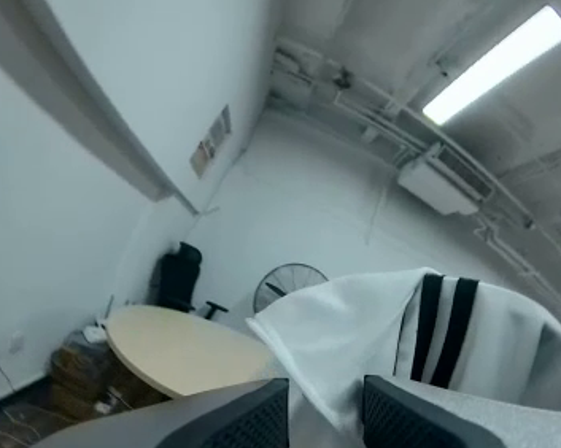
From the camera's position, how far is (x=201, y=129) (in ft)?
5.447

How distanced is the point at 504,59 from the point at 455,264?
105.32 inches

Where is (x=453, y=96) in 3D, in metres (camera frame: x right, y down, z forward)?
(1.198, -0.986, 1.387)

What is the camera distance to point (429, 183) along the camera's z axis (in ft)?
7.920

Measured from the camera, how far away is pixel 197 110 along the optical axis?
4.885 feet

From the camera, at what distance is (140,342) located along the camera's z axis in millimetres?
798

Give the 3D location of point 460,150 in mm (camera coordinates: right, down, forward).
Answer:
(1681, -776, 1897)

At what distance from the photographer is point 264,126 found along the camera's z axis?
2811 mm

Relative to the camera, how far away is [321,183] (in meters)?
2.751

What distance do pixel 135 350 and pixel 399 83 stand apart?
9.007 feet

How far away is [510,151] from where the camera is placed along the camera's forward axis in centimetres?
195.0

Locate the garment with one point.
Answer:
(347, 340)

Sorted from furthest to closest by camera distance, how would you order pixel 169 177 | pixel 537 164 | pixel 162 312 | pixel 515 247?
pixel 515 247 > pixel 537 164 > pixel 169 177 > pixel 162 312

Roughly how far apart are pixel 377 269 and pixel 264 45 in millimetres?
2527

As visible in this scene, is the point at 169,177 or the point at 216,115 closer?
the point at 169,177

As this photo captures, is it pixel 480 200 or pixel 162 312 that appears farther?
pixel 480 200

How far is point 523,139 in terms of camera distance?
5.668 ft

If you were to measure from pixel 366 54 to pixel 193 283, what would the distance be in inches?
106.65
